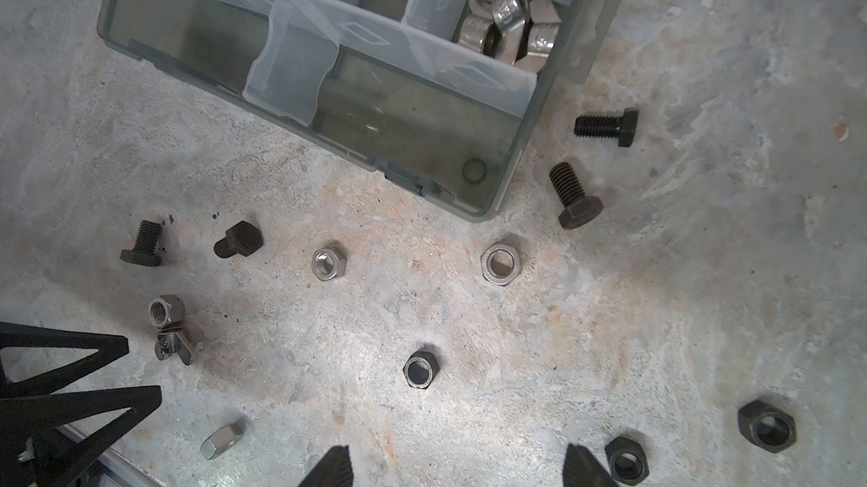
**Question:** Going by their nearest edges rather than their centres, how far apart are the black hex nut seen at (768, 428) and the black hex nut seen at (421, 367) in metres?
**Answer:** around 0.173 m

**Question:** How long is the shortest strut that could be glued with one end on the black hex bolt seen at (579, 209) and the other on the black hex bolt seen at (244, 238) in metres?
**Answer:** around 0.214 m

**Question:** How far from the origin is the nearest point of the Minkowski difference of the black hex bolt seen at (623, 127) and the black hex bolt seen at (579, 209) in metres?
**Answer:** around 0.017 m

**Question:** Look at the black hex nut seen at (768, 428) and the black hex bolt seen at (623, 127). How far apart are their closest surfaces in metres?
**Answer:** around 0.147 m

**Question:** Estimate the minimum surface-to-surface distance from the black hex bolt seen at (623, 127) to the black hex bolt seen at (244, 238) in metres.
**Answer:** around 0.233 m

